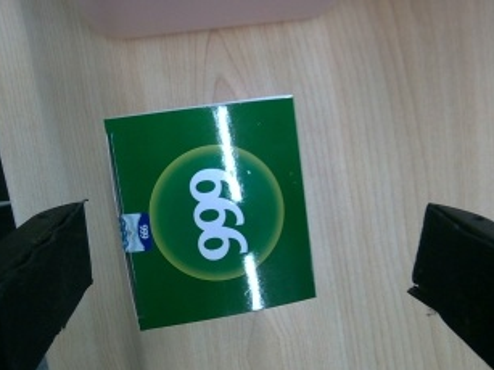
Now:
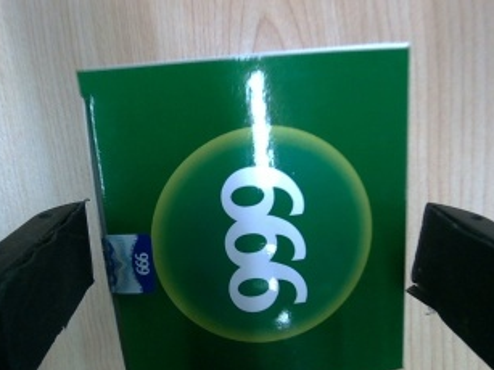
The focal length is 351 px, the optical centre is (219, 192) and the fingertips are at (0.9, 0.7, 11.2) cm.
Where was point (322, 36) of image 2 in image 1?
[262, 88]
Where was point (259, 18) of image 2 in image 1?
[216, 78]
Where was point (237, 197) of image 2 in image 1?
[199, 187]
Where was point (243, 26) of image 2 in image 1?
[205, 83]
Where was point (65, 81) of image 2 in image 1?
[79, 127]
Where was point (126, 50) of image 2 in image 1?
[123, 103]
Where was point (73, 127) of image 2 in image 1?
[85, 159]
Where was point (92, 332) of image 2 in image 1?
[101, 319]
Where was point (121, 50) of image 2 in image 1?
[119, 103]
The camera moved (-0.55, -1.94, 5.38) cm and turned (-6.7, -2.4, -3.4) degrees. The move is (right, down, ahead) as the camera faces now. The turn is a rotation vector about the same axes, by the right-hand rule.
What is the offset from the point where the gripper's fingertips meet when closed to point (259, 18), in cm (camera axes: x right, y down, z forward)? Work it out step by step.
Match in image 1: (216, 78)
Lens distortion: small
Corrected for the turn = (216, 78) rotated by (6.7, 2.4, 3.4) degrees = (239, 31)
Shift in x = 239 - 259 = -20 px
Pixels from centre = 239 - 219 = 20 px
Depth = (focal length * move right - pixels from centre * move ahead) / shift = (351 * (-0.55) - 20 * 5.38) / (-20) = (-193.05 - 107.6) / (-20) = -300.65 / (-20) = 15.0 cm
Right of the camera = (x - centre x) * depth / focal length = (259 - 219) * 15.0 / 351 = 1.7 cm
Down from the camera = (y - centre y) * depth / focal length = (18 - 192) * 15.0 / 351 = -7.4 cm
From the fingertips = (right, down, depth) - fingertips = (1.7, -7.4, 15.0) - (0.9, 0.7, 11.2) = (0.8, -8.1, 3.8) cm
Between the fingers? no
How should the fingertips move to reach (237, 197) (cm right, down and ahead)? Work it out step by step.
Match in image 1: (199, 187)
Lens distortion: small
Corrected for the turn = (199, 187) rotated by (6.7, 2.4, 3.4) degrees = (215, 145)
Shift in y = 145 - 197 = -52 px
Pixels from centre = 145 - 192 = -47 px
Depth = (focal length * move down - pixels from centre * move ahead) / shift = (351 * (-1.94) - (-47) * 5.38) / (-52) = (-680.94 - (-252.86)) / (-52) = -428.08 / (-52) = 8.2 cm
Right of the camera = (x - centre x) * depth / focal length = (237 - 219) * 8.2 / 351 = 0.4 cm
Down from the camera = (y - centre y) * depth / focal length = (197 - 192) * 8.2 / 351 = 0.1 cm
From the fingertips = (right, down, depth) - fingertips = (0.4, 0.1, 8.2) - (0.9, 0.7, 11.2) = (-0.5, -0.6, -3.0) cm
Between the fingers? maybe
